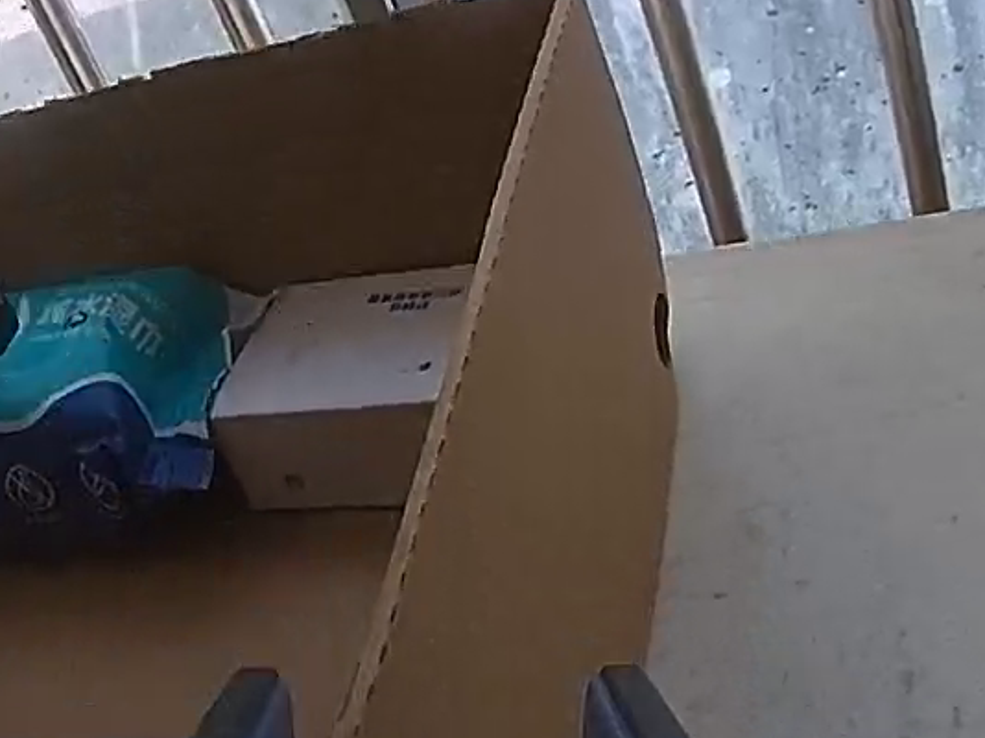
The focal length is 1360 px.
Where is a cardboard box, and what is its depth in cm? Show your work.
Pixel: (332, 390)
Edges: (293, 510), (363, 277)
Apparent size = sqrt((363 - 293)**2 + (510 - 277)**2) = 243 px
Real size ~ 6.9 cm
Depth = focal length * real size / apparent size = 1360 * 6.9 / 243 = 38.6 cm
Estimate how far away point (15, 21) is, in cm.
88.4
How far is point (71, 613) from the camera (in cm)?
37.8
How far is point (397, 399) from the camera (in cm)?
34.4
